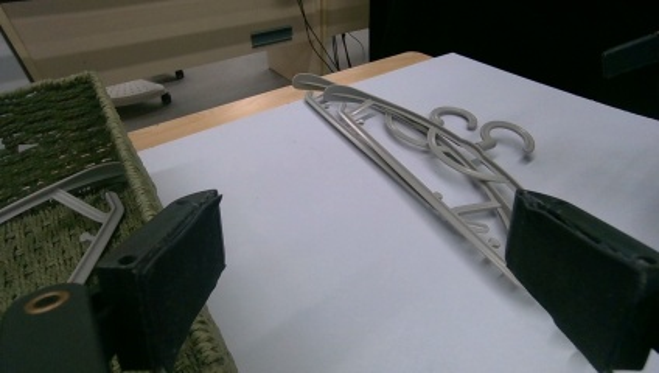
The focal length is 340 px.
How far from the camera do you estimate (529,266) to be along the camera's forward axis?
0.09 metres

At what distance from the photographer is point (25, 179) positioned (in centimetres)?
30.6

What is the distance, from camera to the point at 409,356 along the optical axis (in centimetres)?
22.7

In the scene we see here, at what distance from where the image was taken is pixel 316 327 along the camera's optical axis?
243 millimetres

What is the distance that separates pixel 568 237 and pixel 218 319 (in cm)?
23.7

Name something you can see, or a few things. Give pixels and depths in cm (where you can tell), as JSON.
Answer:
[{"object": "basket", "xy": [47, 117], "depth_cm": 29.5}, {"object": "hangers", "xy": [434, 146]}]

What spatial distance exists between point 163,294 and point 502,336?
0.810 ft

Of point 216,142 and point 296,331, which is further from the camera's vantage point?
point 216,142

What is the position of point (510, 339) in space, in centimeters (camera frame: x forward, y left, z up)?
(23.6, -12.7, -10.8)

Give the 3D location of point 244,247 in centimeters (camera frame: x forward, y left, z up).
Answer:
(30.0, 7.6, -5.5)

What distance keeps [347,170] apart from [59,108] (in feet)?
0.91

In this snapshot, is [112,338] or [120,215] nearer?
[112,338]

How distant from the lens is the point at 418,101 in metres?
0.52

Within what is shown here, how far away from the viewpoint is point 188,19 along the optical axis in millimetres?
1298

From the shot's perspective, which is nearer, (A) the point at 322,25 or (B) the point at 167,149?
(B) the point at 167,149

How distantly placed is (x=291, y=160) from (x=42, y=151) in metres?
0.24

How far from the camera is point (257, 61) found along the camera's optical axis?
7.449ft

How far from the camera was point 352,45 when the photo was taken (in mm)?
2005
